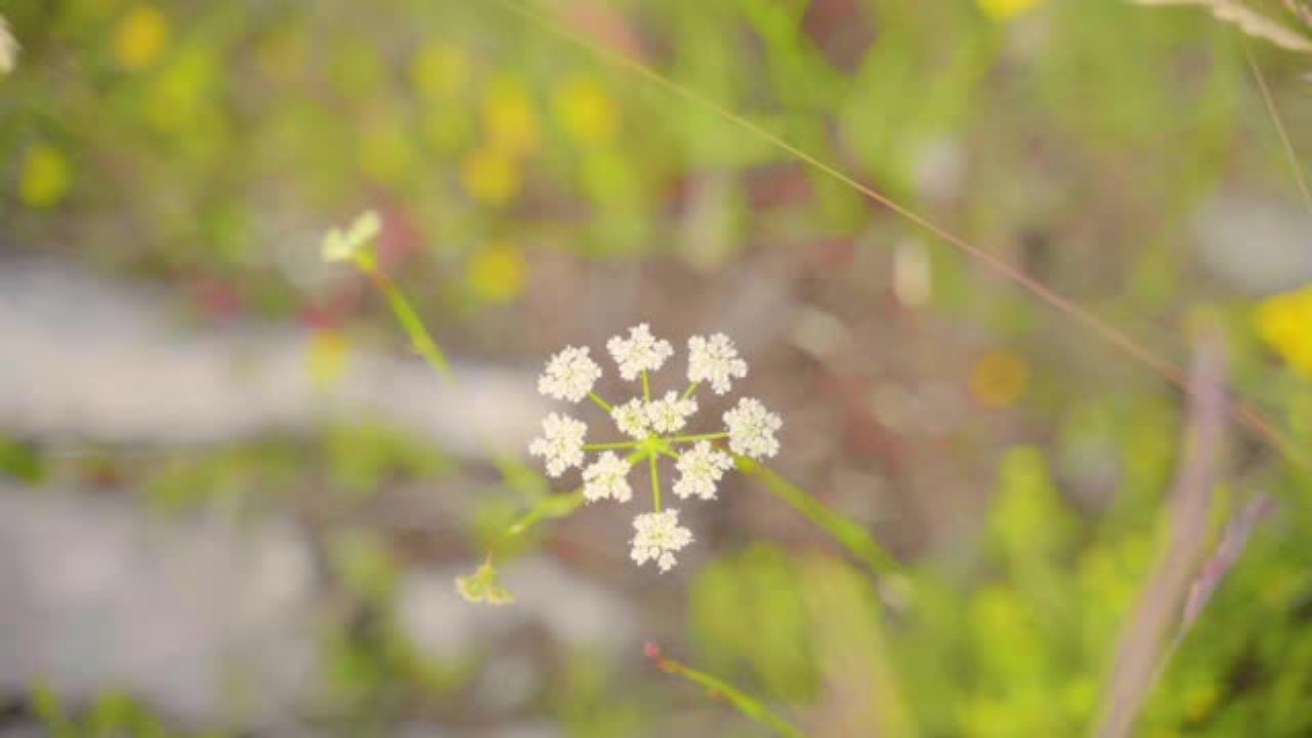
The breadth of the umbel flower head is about 3.7 cm.
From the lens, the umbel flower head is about 25.6 cm away.
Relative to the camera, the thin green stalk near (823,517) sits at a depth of 30.8 cm.
